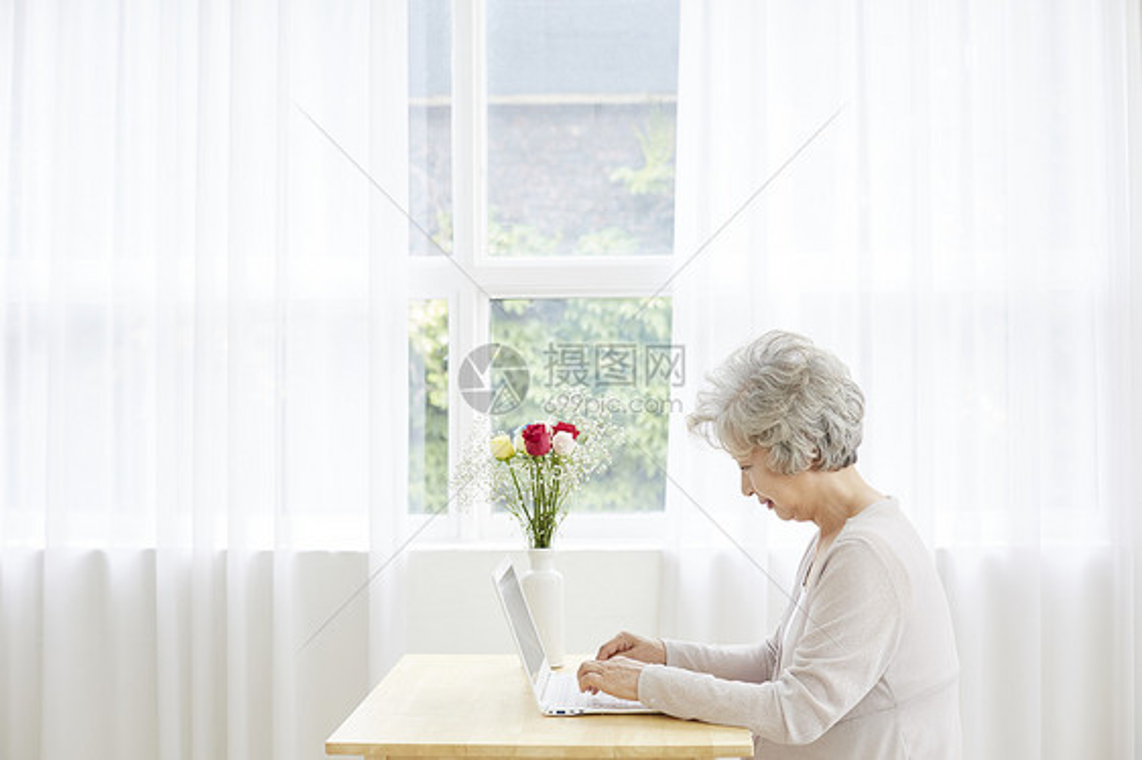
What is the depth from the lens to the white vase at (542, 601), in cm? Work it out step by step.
Edge pixels: (546, 549), (548, 664)
Real size across the view ~ 21.1 cm
Size in pixels = sqrt((548 - 546)**2 + (664 - 549)**2) = 115 px
Focal length ~ 1100 px
Distance from the camera = focal length * real size / size in pixels = 1100 * 21.1 / 115 = 201.8 cm
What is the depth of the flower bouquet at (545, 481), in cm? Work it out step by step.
Edge pixels: (600, 418), (526, 546)
Real size across the view ~ 27.5 cm
Size in pixels = sqrt((600 - 526)**2 + (546 - 418)**2) = 148 px
Distance from the camera = focal length * real size / size in pixels = 1100 * 27.5 / 148 = 204.4 cm
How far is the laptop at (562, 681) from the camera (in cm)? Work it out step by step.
Edge pixels: (501, 563), (649, 713)
Real size across the view ~ 35.8 cm
Size in pixels = sqrt((649 - 501)**2 + (713 - 563)**2) = 211 px
Distance from the camera = focal length * real size / size in pixels = 1100 * 35.8 / 211 = 186.6 cm
